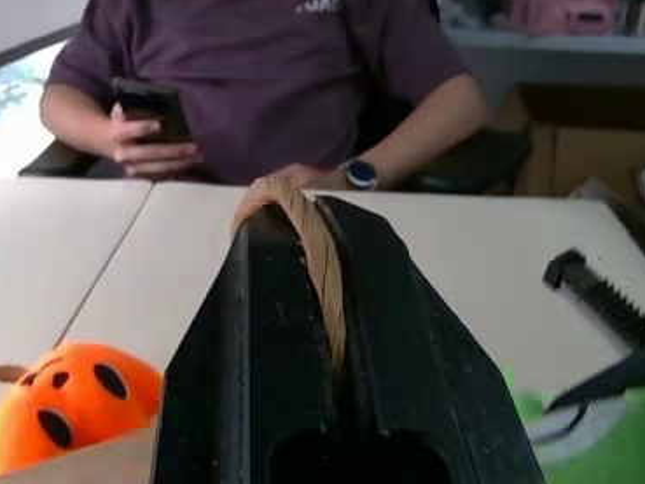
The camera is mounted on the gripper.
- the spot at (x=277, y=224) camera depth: 0.09 metres.
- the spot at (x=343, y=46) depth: 1.00 metres.
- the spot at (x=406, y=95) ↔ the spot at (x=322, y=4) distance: 0.18 metres.
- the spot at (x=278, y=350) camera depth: 0.06 metres.
